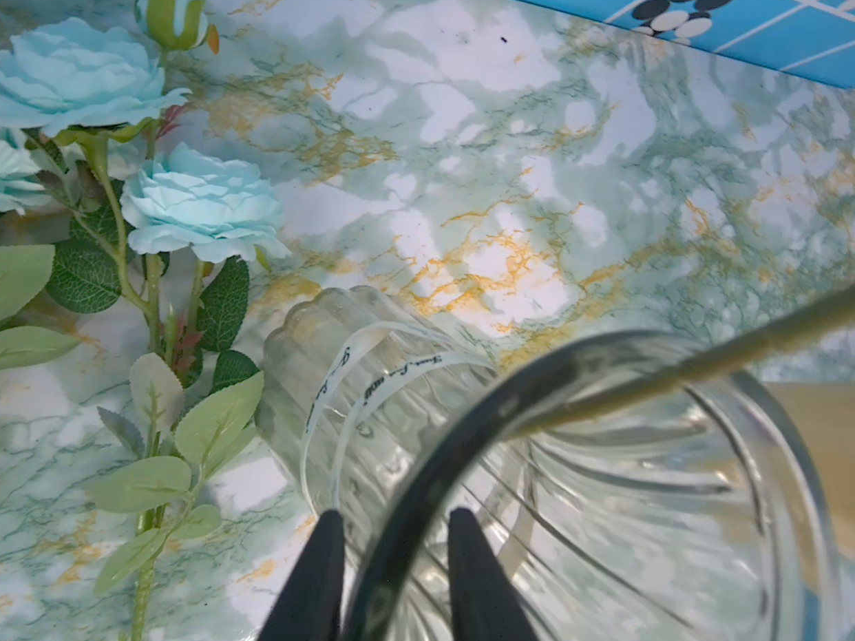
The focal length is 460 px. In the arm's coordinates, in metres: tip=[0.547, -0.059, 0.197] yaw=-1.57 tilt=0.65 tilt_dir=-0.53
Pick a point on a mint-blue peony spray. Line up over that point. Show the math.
Mint-blue peony spray: at (77, 78)
Where the gripper would land: (272, 393)
Error right in the picture ≈ -0.083 m
Error up in the picture ≈ 0.123 m
Picture right, in the arm's axes = (cos(yaw), sin(yaw)) = (cos(-1.57), sin(-1.57)) = (0.001, -1.000)
Picture up, in the arm's axes = (-sin(yaw), cos(yaw)) = (1.000, 0.001)
Move = error right × picture right + error up × picture up = -0.083 × (0.001, -1.000) + 0.123 × (1.000, 0.001) = (0.123, 0.083) m
New position = tip + move = (0.547, -0.059) + (0.123, 0.083) = (0.670, 0.024) m
Length of the move = √(0.123² + 0.083²) = 0.148 m
Lined up already (within 0.02 m)? 0.148 ≥ 0.02, so no
